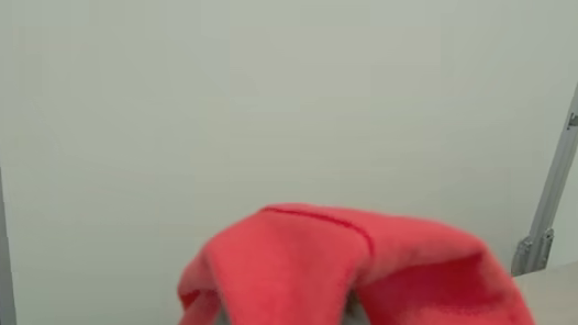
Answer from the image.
Prompt: does point (x=397, y=123) exceed 200 centimetres in distance from the camera
Write 1 for yes and 0 for no.
Response: 0

Prompt: Can you tell if point (x=497, y=234) is closer to the camera than point (x=80, y=264)? Write 1 for yes and 0 for no.
Response: 0

Prompt: Checking: how far is point (x=49, y=301) from my camera right now? Measure in cm.
Response: About 66.7 centimetres.

Prompt: What depth would a depth sensor at the camera report for point (x=139, y=182)? Measure in cm.
Response: About 66.6 centimetres.

Prompt: How far does the camera sit from point (x=535, y=204)? Measure in cm.
Response: About 114.7 centimetres.

Prompt: In three-dimensional space, how far apart are point (x=397, y=123) and point (x=80, y=264)? Measure in cm.
Response: About 50.4 centimetres.

Prompt: Camera-to-point (x=526, y=205) range? Measure in cm.
Response: About 113.4 centimetres.

